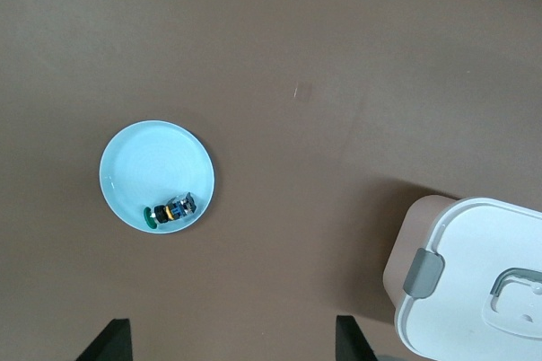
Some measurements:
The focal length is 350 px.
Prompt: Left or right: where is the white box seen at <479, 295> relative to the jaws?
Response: right

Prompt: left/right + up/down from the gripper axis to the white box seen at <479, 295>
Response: 301 mm to the right, 99 mm down

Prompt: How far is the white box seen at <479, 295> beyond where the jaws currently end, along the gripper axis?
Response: 281 mm

